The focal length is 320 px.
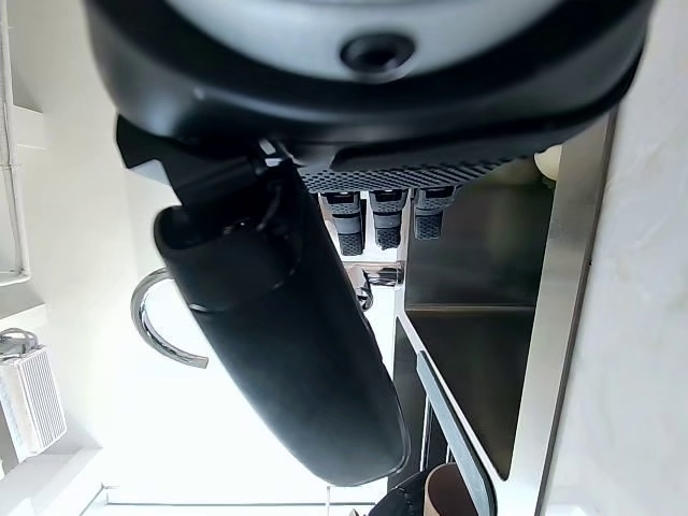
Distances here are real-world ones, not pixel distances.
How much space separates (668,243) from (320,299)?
94mm

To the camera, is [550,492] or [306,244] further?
[550,492]

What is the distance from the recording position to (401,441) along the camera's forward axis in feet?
0.302

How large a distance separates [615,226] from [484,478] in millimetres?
183

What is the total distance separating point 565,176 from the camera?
0.123m

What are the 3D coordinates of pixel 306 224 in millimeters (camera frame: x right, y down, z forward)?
(-7, -10, 69)

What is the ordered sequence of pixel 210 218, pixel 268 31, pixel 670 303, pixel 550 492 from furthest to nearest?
pixel 550 492 → pixel 670 303 → pixel 210 218 → pixel 268 31

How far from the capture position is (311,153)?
61mm

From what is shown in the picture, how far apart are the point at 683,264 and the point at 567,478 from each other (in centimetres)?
9.6

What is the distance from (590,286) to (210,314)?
124 mm

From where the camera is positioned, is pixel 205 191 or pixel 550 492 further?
pixel 550 492

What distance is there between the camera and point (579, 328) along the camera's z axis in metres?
0.121

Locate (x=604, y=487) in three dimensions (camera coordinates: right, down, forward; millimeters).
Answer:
(89, 73, 108)

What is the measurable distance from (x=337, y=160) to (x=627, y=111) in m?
0.098

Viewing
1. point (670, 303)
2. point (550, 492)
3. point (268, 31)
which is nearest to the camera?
point (268, 31)

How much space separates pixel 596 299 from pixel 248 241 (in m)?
0.117

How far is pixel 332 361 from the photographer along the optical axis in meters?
0.073

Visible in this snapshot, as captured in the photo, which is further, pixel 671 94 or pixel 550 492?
pixel 550 492

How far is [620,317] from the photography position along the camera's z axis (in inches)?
4.00

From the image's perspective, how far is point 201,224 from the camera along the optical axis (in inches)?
2.56

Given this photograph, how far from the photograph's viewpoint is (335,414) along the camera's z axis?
0.258ft

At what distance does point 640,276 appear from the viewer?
95mm

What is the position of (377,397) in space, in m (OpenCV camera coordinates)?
(0.009, 0.032, 0.081)
